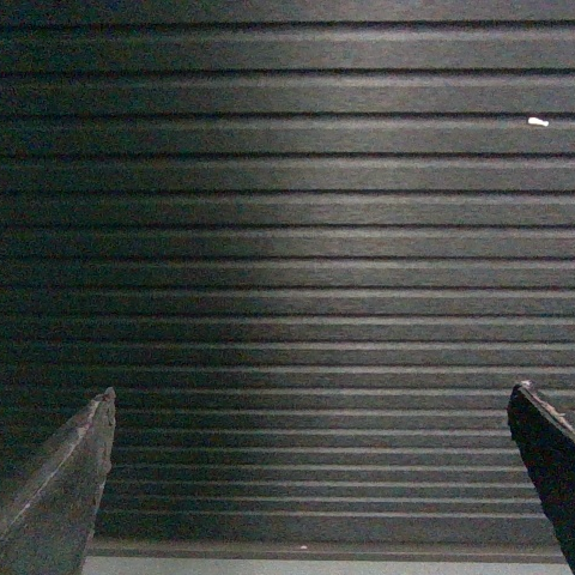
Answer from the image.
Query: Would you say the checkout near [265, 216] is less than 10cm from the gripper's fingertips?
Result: No
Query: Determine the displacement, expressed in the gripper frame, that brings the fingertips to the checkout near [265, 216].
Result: 1.0cm to the left / 4.2cm down / 22.4cm forward
